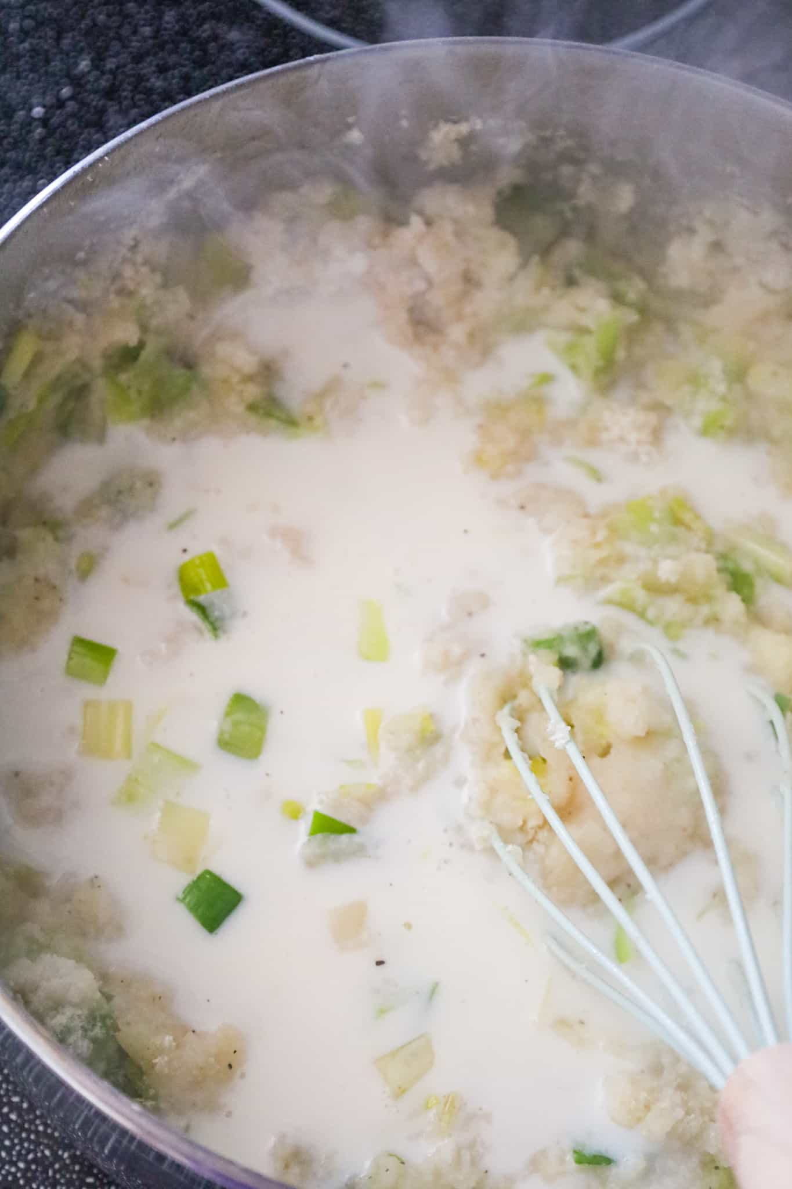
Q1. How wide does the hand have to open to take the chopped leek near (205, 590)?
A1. 1.2 cm

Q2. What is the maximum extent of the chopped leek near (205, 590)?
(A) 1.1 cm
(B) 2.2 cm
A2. (B)

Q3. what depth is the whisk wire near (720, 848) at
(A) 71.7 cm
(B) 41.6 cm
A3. (B)

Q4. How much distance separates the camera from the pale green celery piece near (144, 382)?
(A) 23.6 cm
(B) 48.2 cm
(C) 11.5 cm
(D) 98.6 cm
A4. (B)

